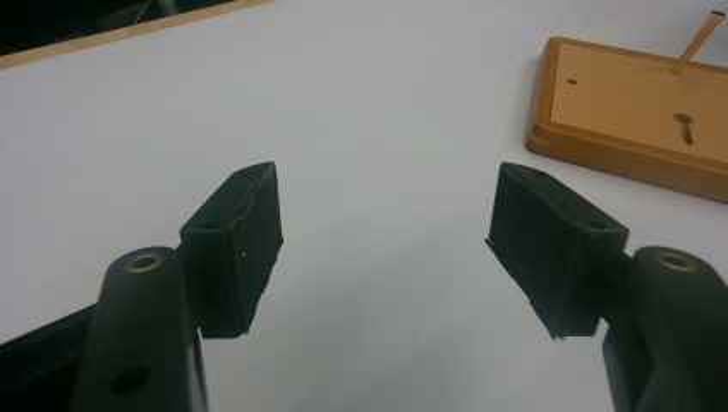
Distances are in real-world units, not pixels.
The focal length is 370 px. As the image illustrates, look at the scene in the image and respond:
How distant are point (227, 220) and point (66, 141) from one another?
23.7cm

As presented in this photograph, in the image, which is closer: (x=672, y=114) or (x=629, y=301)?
(x=629, y=301)

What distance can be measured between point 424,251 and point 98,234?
17.1cm

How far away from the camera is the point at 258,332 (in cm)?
16.3

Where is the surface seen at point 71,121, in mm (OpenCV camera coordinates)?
(-201, -59, 253)

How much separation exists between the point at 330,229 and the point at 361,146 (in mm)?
68

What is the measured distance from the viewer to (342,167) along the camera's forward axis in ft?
0.75

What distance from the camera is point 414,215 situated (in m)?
0.21

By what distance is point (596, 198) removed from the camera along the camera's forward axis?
0.22 metres

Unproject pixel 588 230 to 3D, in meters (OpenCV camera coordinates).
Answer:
(0.045, 0.005, 0.075)

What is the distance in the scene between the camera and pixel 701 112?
0.774ft

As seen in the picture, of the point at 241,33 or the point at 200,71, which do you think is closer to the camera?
the point at 200,71

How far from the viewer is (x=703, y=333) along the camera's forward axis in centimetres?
5.5

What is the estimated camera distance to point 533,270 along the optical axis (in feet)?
0.30

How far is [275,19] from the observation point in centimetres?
35.5

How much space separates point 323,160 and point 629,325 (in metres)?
0.19

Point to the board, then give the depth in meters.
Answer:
(637, 112), 0.235 meters

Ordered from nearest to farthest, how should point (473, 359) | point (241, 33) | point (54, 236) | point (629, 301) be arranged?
point (629, 301) < point (473, 359) < point (54, 236) < point (241, 33)
